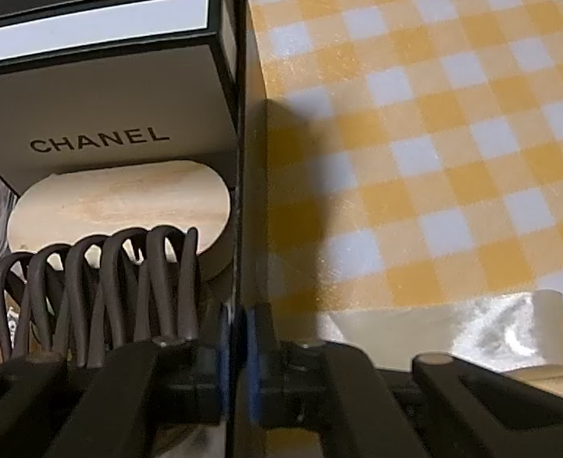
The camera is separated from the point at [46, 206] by 20.9cm.
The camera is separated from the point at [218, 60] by 16.8cm.
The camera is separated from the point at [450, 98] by 24.9cm.
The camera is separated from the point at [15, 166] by 21.5cm.
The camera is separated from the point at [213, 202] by 20.3cm.
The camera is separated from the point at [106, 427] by 6.8cm.
